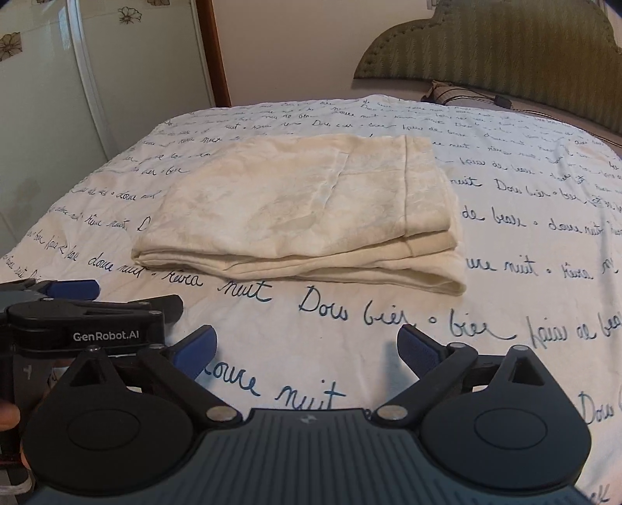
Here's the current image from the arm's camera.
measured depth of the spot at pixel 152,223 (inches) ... 9.8
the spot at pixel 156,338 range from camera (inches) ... 5.0
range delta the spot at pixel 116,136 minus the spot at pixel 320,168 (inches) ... 21.6
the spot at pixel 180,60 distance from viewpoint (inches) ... 42.4
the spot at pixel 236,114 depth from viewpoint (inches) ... 24.5
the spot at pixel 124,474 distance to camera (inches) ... 1.3
